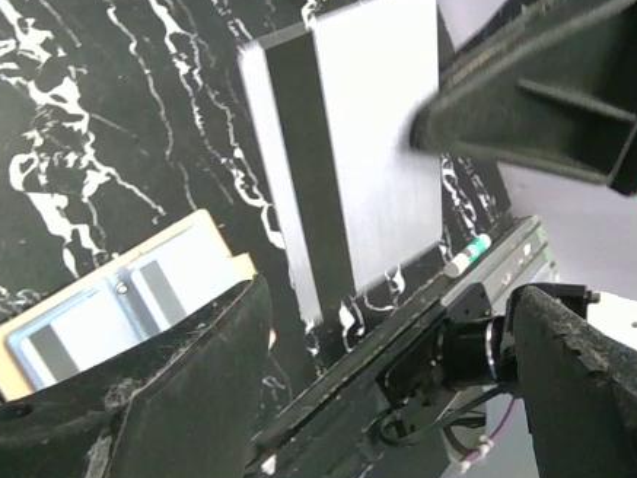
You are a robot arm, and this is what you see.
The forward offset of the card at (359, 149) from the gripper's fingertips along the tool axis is 3.3 cm.
